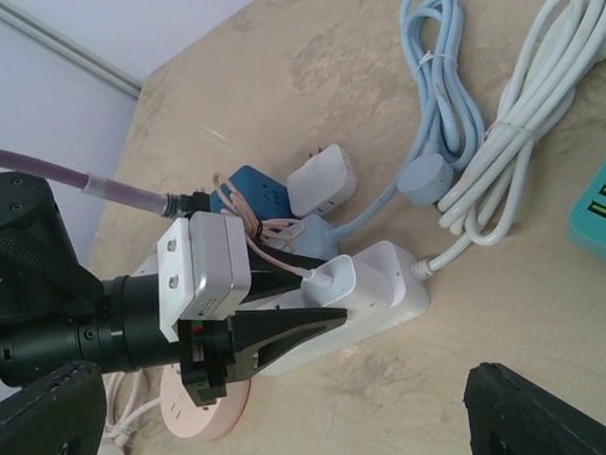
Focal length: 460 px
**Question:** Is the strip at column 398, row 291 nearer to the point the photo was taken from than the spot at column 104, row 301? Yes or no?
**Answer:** No.

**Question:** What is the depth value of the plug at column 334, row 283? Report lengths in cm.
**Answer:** 28.1

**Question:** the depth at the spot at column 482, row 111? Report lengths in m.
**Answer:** 0.340

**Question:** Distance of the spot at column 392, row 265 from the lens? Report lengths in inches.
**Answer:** 12.2

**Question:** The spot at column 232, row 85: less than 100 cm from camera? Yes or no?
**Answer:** Yes.

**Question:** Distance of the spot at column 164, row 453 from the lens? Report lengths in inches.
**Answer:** 17.5

